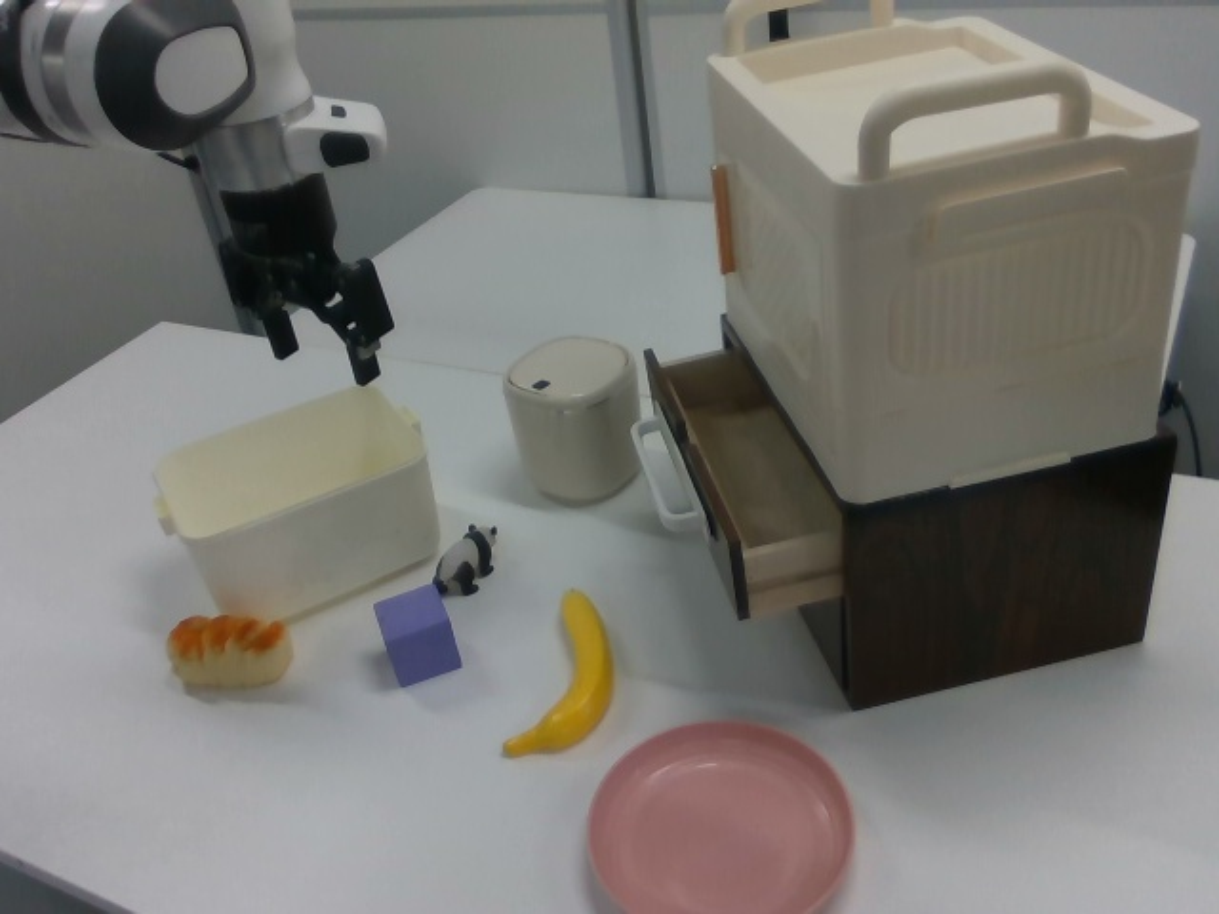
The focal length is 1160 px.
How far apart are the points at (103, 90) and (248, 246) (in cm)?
18.1
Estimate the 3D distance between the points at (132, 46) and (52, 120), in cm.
8.2
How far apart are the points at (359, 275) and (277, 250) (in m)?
0.060
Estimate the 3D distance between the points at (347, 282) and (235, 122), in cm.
13.1
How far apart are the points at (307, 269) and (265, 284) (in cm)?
4.7
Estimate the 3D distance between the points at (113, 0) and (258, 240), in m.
0.195
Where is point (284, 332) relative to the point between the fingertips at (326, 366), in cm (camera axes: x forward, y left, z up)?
1.1, 3.7, 2.9
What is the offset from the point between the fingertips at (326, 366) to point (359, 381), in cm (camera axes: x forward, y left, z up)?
-3.3, -3.3, -1.4
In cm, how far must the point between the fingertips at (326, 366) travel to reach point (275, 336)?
4.9
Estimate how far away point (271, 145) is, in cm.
78.4
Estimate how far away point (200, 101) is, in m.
0.702
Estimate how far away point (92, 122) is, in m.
0.687
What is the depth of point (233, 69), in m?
0.717
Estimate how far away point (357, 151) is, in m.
0.808
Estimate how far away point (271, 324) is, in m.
0.930
